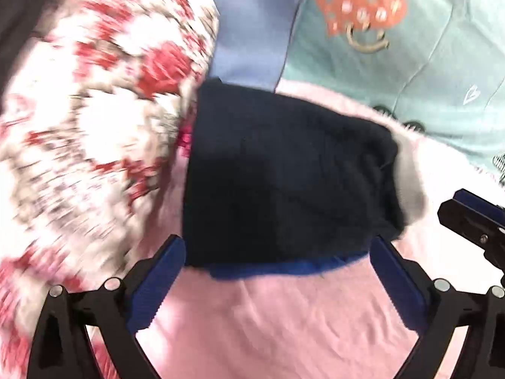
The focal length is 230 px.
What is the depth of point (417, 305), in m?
0.06
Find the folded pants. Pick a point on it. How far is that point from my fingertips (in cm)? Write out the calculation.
Where the fingertips would meet: pixel (275, 232), depth ≈ 13.1 cm
Folded pants: pixel (283, 175), depth ≈ 19.6 cm
Ahead = object depth - fingertip depth = 19.6 - 13.1 = 6.5 cm
Right of the fingertips ≈ 0.7 cm
Down from the fingertips ≈ -3.2 cm
Straight-line distance = √(ahead² + right² + down²) = √(6.5² + 0.7² + (-3.2)²) = 7.3 cm
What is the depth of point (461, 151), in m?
0.45
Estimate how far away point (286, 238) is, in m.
0.19
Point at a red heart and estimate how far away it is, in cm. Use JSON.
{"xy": [355, 3], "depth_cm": 26.0}
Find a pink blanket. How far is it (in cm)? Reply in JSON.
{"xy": [276, 338], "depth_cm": 18.8}
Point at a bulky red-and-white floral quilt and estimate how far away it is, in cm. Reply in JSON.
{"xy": [88, 126], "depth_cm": 11.6}
